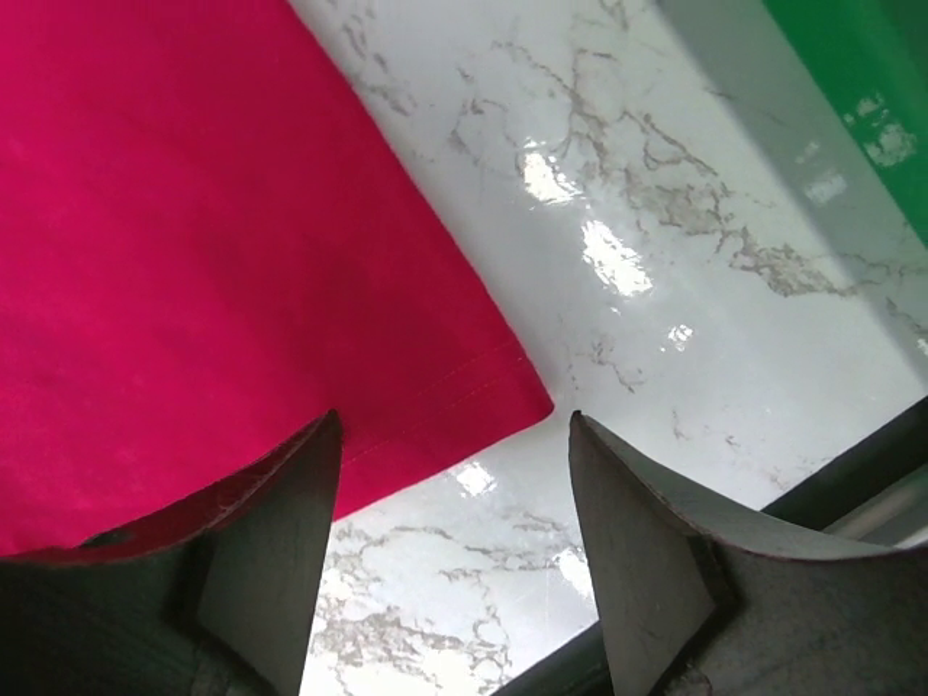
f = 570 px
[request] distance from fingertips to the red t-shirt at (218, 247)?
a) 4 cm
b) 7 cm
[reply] b) 7 cm
